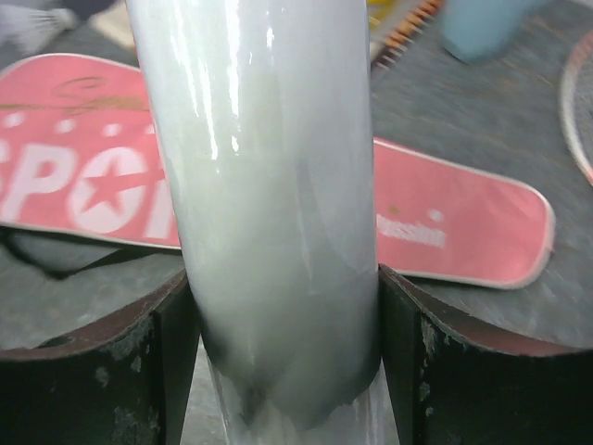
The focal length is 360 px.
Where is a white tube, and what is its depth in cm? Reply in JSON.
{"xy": [258, 82], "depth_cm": 8.0}
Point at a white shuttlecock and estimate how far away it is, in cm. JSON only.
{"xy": [31, 27], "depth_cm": 53.6}
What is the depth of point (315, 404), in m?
0.11
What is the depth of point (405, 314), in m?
0.11
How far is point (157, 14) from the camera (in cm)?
8.2
